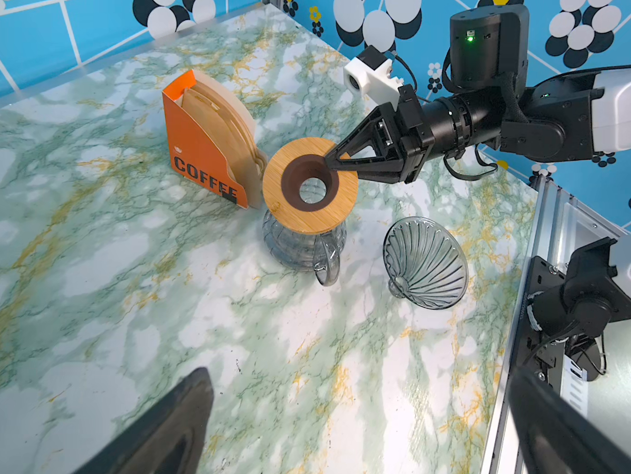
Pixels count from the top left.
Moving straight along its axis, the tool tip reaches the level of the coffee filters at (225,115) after 31.7 cm.
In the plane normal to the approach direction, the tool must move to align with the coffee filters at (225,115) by 15.8 cm left and 1.5 cm up.
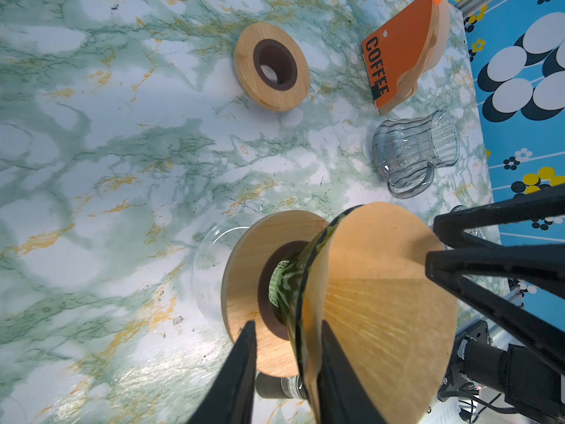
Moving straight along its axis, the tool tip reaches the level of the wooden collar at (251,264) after 5.2 cm.
